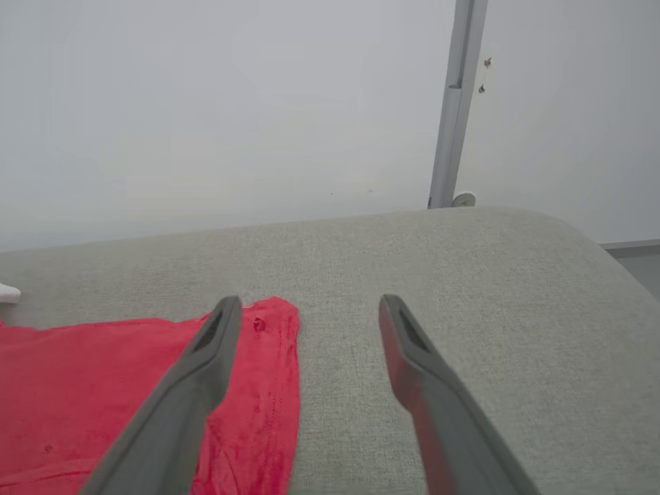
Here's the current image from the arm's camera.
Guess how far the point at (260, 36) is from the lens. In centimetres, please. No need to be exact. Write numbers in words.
Forty-four centimetres
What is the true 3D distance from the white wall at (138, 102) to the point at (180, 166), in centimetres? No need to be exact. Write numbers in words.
Eleven centimetres
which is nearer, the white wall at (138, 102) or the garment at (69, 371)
The garment
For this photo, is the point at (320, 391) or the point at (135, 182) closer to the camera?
The point at (320, 391)
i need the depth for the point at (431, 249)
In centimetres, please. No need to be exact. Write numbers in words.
Thirty-six centimetres
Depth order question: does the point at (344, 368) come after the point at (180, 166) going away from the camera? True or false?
False
